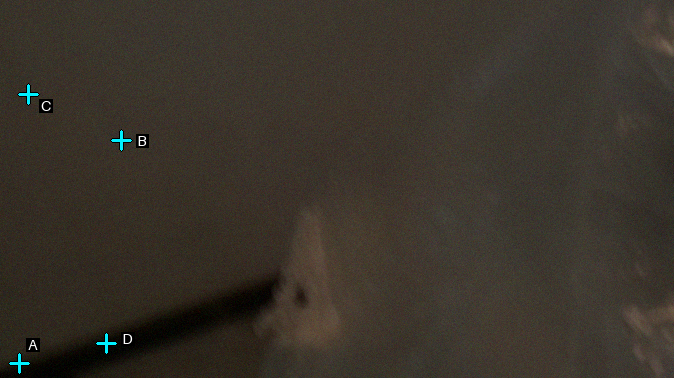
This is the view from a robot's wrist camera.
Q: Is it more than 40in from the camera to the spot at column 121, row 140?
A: No.
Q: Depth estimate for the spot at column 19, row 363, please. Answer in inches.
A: 34.1
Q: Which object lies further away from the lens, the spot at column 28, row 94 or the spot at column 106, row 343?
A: spot at column 106, row 343
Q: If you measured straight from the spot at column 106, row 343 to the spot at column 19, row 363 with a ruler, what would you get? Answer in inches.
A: 4.4
